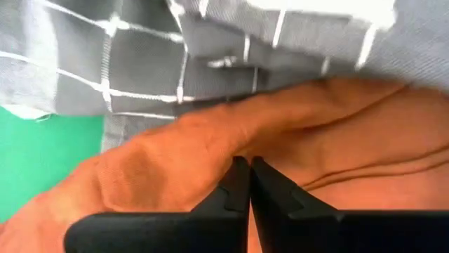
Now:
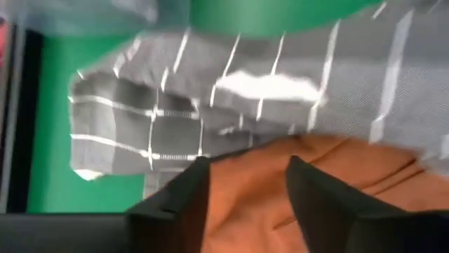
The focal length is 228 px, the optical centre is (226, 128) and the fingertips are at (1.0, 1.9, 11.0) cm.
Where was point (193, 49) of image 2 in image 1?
out of view
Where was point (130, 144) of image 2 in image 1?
[80, 73]
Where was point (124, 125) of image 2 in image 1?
[68, 41]
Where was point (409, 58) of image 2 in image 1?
out of view
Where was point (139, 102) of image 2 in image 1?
[90, 7]
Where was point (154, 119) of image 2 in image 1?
[114, 34]
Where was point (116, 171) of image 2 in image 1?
[61, 110]
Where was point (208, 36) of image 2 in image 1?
out of view
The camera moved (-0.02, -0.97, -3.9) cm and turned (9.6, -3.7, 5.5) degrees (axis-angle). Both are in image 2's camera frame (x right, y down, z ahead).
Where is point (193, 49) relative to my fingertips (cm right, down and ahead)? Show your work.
In image 1: out of view, so can't triangulate
Depth by eye ~ 12.5 cm
Right of the camera = (x - centre x) * depth / focal length = (193 - 226) * 12.5 / 228 = -1.8 cm
Down from the camera = (y - centre y) * depth / focal length = (49 - 128) * 12.5 / 228 = -4.3 cm
Offset = (right, down, depth) - fingertips = (-1.8, -4.3, 12.5) - (1.0, 1.9, 11.0) = (-2.8, -6.2, 1.5) cm
Would closing now pinch that exact spot? no
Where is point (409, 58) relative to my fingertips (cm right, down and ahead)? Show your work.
In image 1: out of view, so can't triangulate
Depth by eye ~ 9.4 cm
Right of the camera = (x - centre x) * depth / focal length = (409 - 226) * 9.4 / 228 = 7.5 cm
Down from the camera = (y - centre y) * depth / focal length = (58 - 128) * 9.4 / 228 = -2.9 cm
Offset = (right, down, depth) - fingertips = (7.5, -2.9, 9.4) - (1.0, 1.9, 11.0) = (6.5, -4.8, -1.6) cm
Would closing now pinch that exact spot? no
